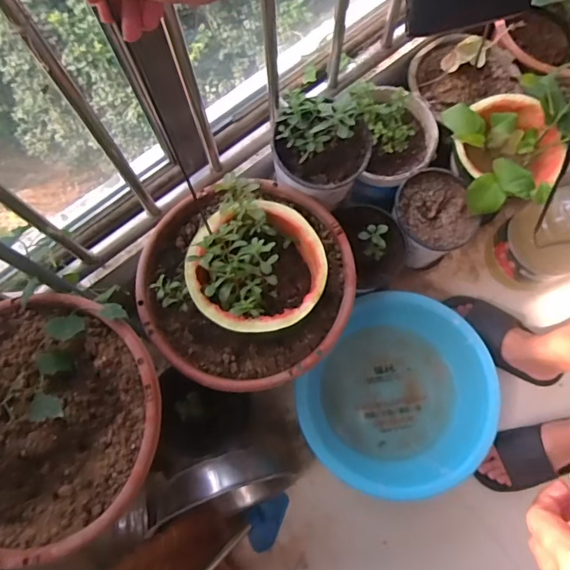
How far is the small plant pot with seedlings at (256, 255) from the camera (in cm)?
71.2
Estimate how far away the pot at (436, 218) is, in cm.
94.6
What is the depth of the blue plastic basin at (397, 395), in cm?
90.4
